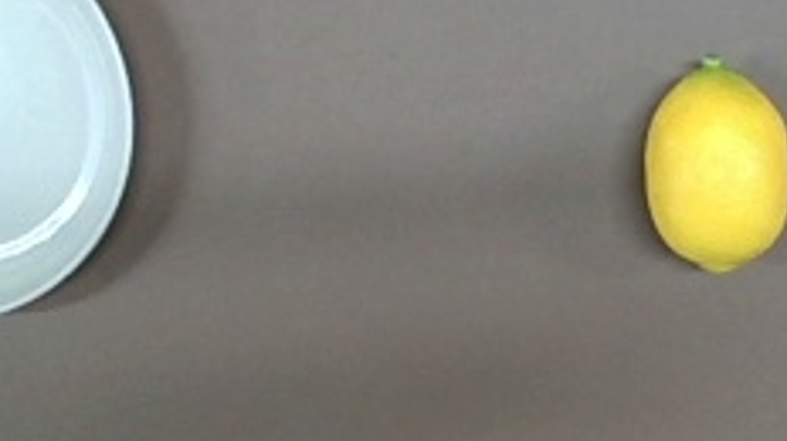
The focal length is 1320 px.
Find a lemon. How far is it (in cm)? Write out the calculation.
Pixel: (720, 140)
Opposite edges: (719, 59), (719, 269)
Size in the image = 269 − 59 = 210 px
Actual size ≈ 9.1 cm
Depth = focal length × actual size ÷ size in the image = 1320 × 9.1 ÷ 210 = 57.2 cm
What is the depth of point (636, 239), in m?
0.62
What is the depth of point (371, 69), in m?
0.61
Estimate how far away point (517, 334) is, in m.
0.63
